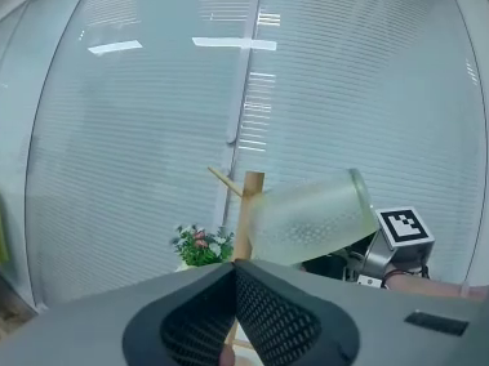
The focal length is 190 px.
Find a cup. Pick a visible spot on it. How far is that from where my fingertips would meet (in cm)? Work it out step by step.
Where the fingertips would meet: pixel (252, 251), depth ≈ 11.0 cm
Cup: pixel (310, 215), depth ≈ 13.7 cm
Forward = object depth − fingertip depth = 13.7 − 11.0 = 2.7 cm
Right of the fingertips ≈ 4.5 cm
Down from the fingertips ≈ -1.3 cm
Distance = √(forward² + right² + down²) = √(2.7² + 4.5² + (-1.3)²) = 5.4 cm
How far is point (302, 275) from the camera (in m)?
0.086
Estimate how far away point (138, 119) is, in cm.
66.5
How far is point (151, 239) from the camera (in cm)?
63.7
